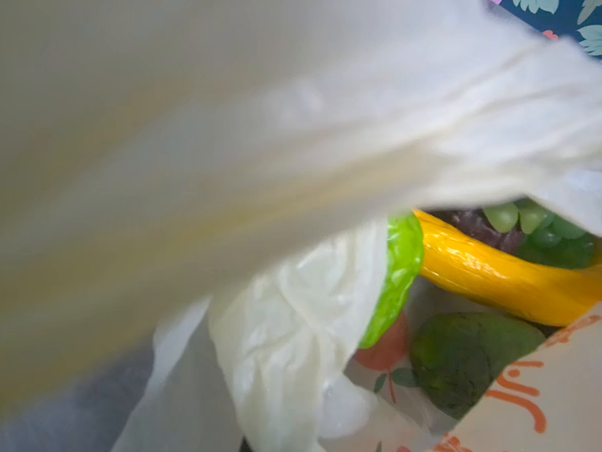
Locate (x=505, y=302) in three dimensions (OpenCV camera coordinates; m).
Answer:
(0.103, 0.036, 0.182)

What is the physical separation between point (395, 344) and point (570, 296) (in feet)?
0.285

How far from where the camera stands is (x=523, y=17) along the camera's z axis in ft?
1.657

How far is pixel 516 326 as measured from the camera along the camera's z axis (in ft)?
0.581

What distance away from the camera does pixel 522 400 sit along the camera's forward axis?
4.76 inches

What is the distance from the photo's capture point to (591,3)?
0.491 metres

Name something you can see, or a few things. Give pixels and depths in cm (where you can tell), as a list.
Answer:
- thin translucent pale-yellow plastic bag (72, 122)
- glossy yellow plastic banana (495, 275): 17.9 cm

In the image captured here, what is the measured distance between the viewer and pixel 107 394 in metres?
0.130

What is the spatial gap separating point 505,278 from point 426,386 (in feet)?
0.213

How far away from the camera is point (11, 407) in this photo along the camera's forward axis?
0.380 ft

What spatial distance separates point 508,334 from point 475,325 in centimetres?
1.4

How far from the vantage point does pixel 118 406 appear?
0.428ft

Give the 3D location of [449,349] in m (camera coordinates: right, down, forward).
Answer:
(0.073, 0.057, 0.176)

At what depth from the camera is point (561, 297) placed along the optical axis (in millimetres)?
179
